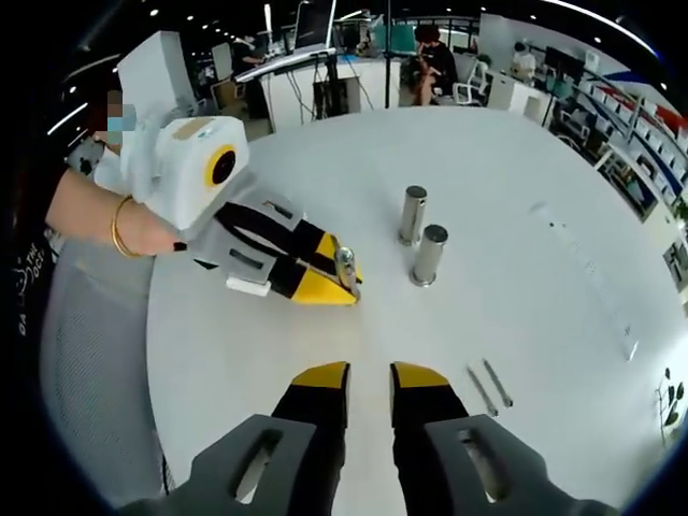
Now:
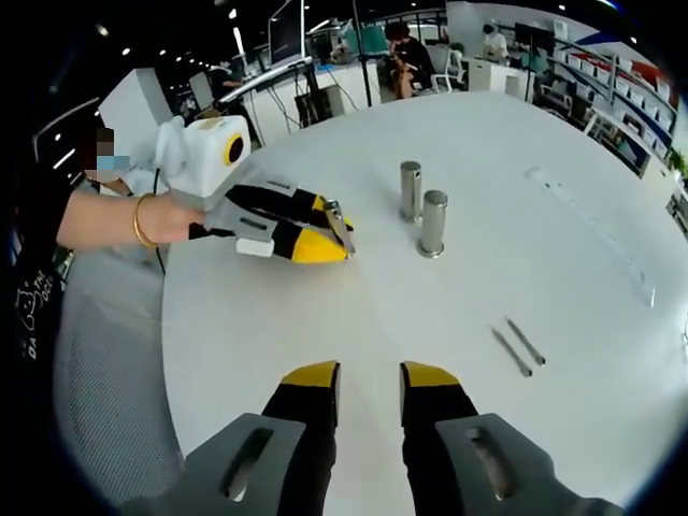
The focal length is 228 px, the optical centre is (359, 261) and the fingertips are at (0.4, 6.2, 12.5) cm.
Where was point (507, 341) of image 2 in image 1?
[480, 381]
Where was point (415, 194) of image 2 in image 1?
[416, 219]
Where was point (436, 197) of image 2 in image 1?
[437, 232]
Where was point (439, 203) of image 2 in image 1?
[438, 241]
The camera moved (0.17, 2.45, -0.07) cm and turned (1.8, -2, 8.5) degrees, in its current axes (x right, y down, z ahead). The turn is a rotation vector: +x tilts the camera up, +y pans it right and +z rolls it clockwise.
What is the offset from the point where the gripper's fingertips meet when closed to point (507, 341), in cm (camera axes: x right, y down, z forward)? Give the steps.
In image 1: (480, 381)
Lens distortion: too large to triangulate
Estimated depth ≈ 15.1 cm
Right of the camera ≈ 12.3 cm
Down from the camera ≈ 6.6 cm
Offset = (right, down, depth) - fingertips = (12.3, 6.6, 15.1) - (0.4, 6.2, 12.5) = (11.9, 0.4, 2.6) cm
If I closed now, would that point be between the fingertips? no
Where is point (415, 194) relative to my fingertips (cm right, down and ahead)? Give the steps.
In image 1: (416, 219)
Lens distortion: too large to triangulate
Estimated depth ≈ 21.3 cm
Right of the camera ≈ 5.5 cm
Down from the camera ≈ -6.7 cm
Offset = (right, down, depth) - fingertips = (5.5, -6.7, 21.3) - (0.4, 6.2, 12.5) = (5.1, -12.9, 8.8) cm
If I closed now, would that point be between the fingertips? no
